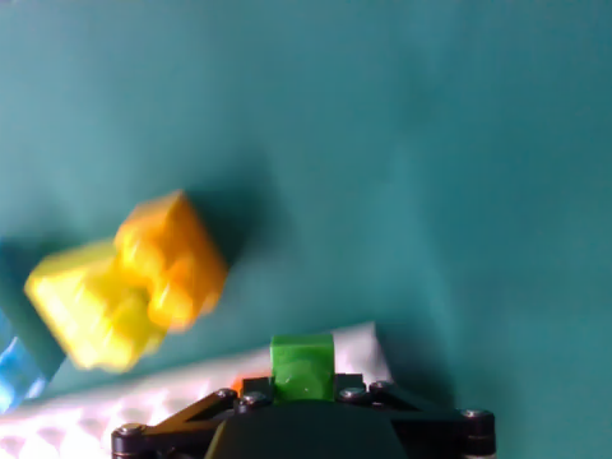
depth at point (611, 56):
0.297 meters.
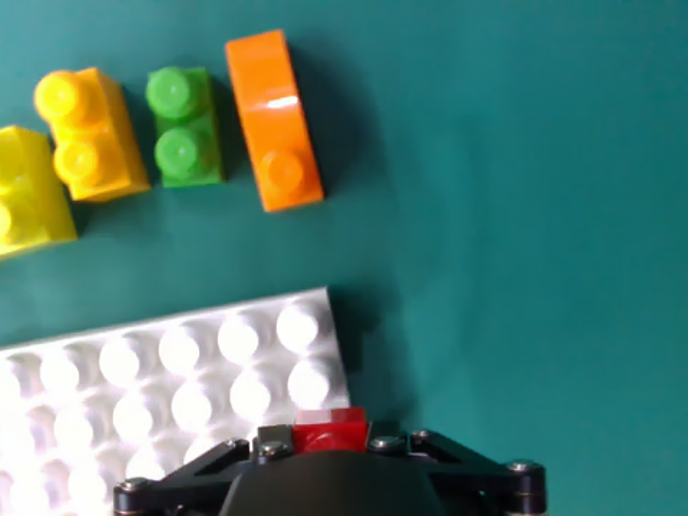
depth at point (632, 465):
0.391 meters.
